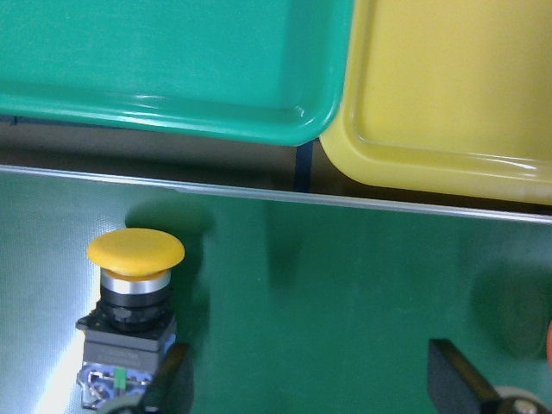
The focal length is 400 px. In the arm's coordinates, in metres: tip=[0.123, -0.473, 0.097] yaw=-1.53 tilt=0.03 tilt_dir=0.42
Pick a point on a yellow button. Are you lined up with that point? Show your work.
Yellow button: at (129, 252)
Going straight down, the gripper lands at: (303, 321)
Error right in the picture ≈ -0.073 m
Error up in the picture ≈ 0.040 m
Picture right, in the arm's axes = (cos(yaw), sin(yaw)) = (cos(-1.53), sin(-1.53)) = (0.041, -0.999)
Picture up, in the arm's axes = (-sin(yaw), cos(yaw)) = (0.999, 0.041)
Move = error right * picture right + error up * picture up = -0.073 * (0.041, -0.999) + 0.040 * (0.999, 0.041) = (0.037, 0.075) m
Target = tip + move = (0.123, -0.473) + (0.037, 0.075) = (0.160, -0.398) m
Distance to move = sqrt(0.037^2 + 0.075^2) = 0.084 m
Lined up (within 0.02 m)? 0.084 >= 0.02, so no
